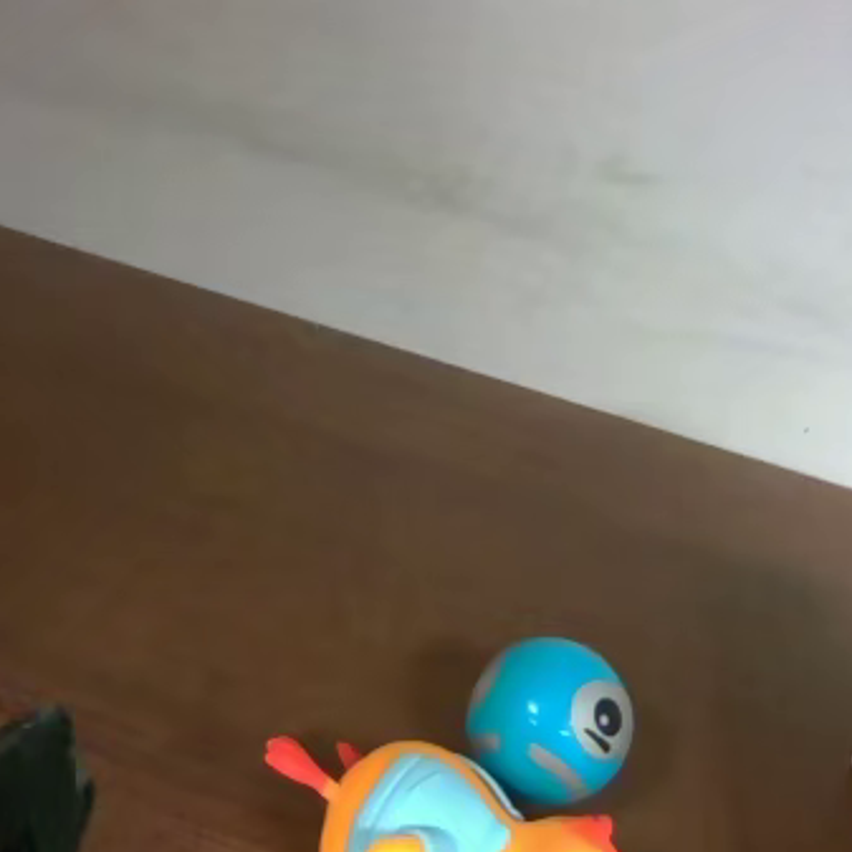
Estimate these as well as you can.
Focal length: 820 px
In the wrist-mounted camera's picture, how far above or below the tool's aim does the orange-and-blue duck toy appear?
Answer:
Offset is 11.9 cm down.
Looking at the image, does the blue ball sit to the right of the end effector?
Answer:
yes
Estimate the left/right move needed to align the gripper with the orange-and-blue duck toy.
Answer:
My estimate is 1.3 cm to the left.
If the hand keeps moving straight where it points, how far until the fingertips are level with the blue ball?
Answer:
Approx. 13.7 cm.
